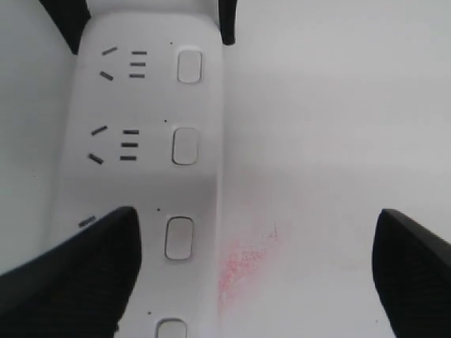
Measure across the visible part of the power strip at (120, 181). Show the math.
Physical span: about 7.1 cm
Edge pixels: (59, 180), (219, 185)
Apparent span = sqrt((219 - 59)^2 + (185 - 180)^2) = 160 px
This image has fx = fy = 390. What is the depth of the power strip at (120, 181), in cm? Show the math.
Depth = focal length * physical span / apparent span = 390 * 7.1 / 160 = 17.3 cm
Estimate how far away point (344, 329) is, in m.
0.19
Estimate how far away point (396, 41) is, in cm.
23.6
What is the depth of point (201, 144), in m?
0.18
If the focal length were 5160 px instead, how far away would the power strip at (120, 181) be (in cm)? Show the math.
Depth = focal length * physical span / apparent span = 5160 * 7.1 / 160 = 229.0 cm
